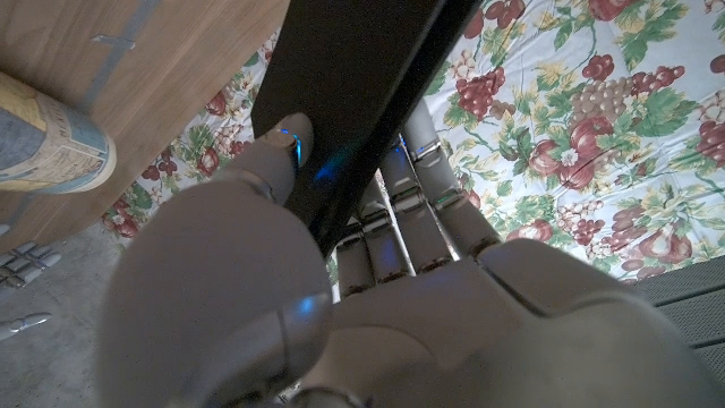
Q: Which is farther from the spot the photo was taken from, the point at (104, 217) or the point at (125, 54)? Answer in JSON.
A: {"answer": "point at (104, 217)"}
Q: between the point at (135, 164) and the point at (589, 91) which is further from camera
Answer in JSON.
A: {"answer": "point at (135, 164)"}
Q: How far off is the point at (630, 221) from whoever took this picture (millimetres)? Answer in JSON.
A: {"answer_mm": 518}
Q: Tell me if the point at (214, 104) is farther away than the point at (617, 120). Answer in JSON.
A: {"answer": true}
